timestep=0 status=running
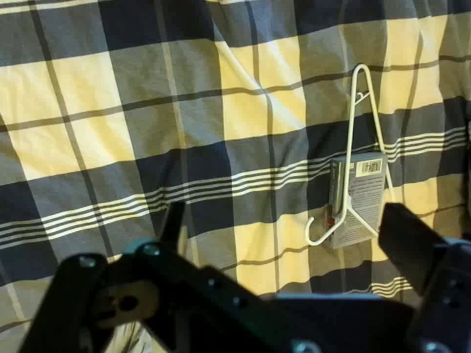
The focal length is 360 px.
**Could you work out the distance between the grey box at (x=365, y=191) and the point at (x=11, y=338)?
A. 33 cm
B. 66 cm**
B

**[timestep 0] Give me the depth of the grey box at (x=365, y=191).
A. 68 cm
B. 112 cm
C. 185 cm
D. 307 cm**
A

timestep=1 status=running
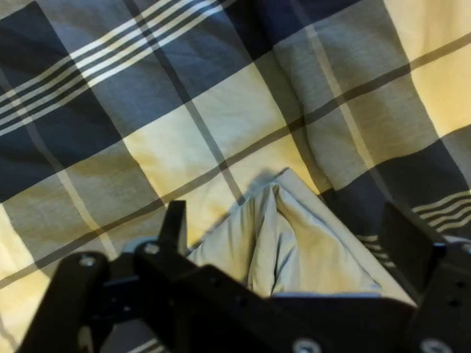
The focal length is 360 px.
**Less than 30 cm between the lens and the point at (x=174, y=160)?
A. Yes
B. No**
B

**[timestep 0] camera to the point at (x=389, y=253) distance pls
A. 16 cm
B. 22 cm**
A

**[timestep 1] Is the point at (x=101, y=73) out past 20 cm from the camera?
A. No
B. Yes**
B

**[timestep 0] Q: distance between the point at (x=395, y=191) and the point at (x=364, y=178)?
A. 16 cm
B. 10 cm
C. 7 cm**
B

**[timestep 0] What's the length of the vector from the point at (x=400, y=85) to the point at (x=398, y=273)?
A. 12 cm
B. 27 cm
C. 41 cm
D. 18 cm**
C

